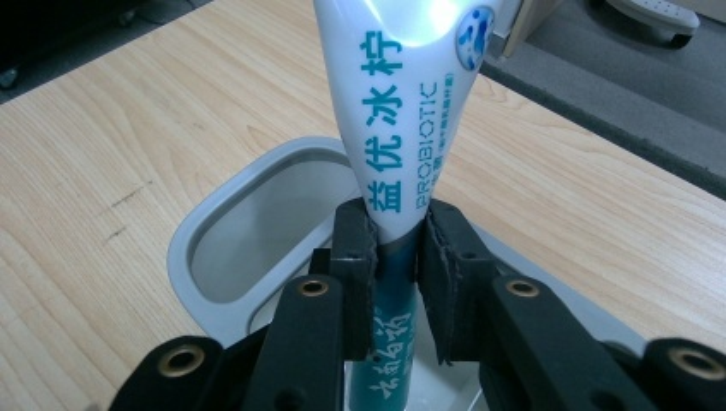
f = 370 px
the spot at (221, 271) depth estimate = 13 centimeters
shallower of the spot at (110, 264) and the spot at (634, 60) = the spot at (110, 264)
depth at the spot at (117, 363) = 20 centimeters
farther of the spot at (449, 197) and the spot at (675, 149) = the spot at (675, 149)
